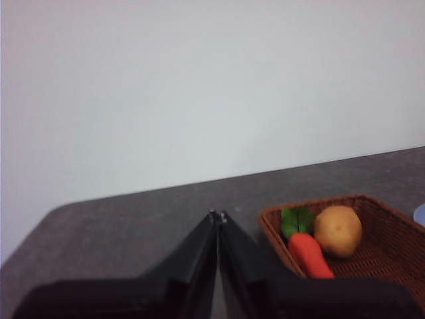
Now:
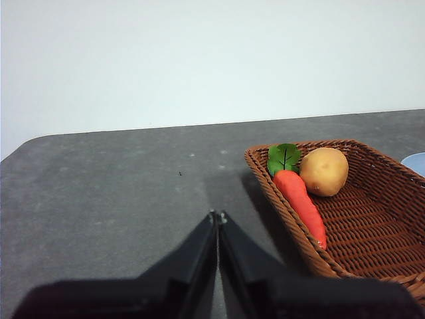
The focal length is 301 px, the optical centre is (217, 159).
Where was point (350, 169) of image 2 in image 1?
[364, 224]
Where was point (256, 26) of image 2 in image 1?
[258, 86]
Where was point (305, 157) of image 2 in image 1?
[318, 217]
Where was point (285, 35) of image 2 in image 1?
[287, 91]
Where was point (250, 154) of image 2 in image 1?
[263, 218]
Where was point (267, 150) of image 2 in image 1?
[280, 212]
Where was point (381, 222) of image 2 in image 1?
[400, 283]
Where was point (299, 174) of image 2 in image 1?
[313, 236]
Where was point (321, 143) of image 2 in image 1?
[332, 199]
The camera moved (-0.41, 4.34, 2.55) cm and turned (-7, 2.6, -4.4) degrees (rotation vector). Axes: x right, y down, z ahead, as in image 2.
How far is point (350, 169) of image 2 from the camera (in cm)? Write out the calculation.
Match in image 1: (364, 224)
Lens distortion: small
Corrected for the turn = (364, 224) rotated by (7, -2.6, 4.4) degrees = (341, 195)
Disparity in y = 195 - 169 = 26 px
Pixels from centre = 195 - 159 = 36 px
Depth = (focal length * move down - pixels from centre * move ahead) / disparity = (301 * 4.34 - 36 * 2.55) / 26 = (1306.34 - 91.8) / 26 = 1214.54 / 26 = 46.7 cm
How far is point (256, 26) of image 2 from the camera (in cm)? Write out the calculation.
Match in image 1: (258, 86)
Lens distortion: small
Corrected for the turn = (258, 86) rotated by (7, -2.6, 4.4) degrees = (253, 49)
Disparity in y = 49 - 26 = 23 px
Pixels from centre = 49 - 159 = -110 px
Depth = (focal length * move down - pixels from centre * move ahead) / disparity = (301 * 4.34 - (-110) * 2.55) / 23 = (1306.34 - (-280.5)) / 23 = 1586.84 / 23 = 69.0 cm
